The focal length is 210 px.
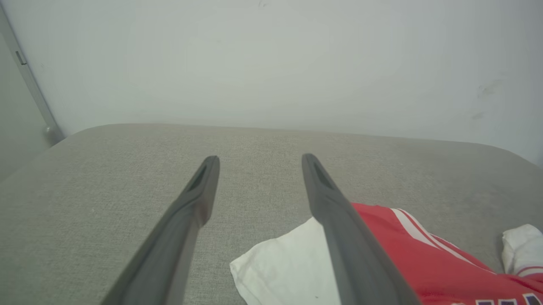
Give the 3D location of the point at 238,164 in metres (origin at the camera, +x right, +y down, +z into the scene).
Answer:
(-0.053, 0.032, 0.347)

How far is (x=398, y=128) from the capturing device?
0.694 meters

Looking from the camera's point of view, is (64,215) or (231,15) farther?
(231,15)

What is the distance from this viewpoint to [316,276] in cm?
20.7

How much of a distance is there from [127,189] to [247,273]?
204 mm

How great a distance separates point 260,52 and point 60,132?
73.0 centimetres

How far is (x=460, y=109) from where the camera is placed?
65.9 centimetres

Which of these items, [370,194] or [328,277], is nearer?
[328,277]

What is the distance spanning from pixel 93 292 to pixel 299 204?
9.20 inches

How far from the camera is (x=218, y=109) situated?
64.5cm

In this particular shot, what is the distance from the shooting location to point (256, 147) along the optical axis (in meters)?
0.400

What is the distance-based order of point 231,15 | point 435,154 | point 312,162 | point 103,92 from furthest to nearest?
point 103,92 > point 231,15 > point 435,154 > point 312,162

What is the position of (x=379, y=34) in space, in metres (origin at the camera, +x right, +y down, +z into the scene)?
(0.291, -0.297, 0.543)

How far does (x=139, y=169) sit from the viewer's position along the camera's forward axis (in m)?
0.322

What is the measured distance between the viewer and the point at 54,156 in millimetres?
352

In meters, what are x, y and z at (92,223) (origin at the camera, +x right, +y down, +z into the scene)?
(-0.211, 0.092, 0.238)

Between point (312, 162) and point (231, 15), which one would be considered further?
point (231, 15)

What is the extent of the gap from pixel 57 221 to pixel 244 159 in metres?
0.255

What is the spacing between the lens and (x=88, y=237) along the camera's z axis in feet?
0.729

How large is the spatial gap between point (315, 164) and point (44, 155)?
19.89 inches

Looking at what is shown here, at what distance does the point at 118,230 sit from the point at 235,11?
0.522 m

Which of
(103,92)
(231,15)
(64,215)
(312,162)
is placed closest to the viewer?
(312,162)

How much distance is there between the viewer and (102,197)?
10.66 inches
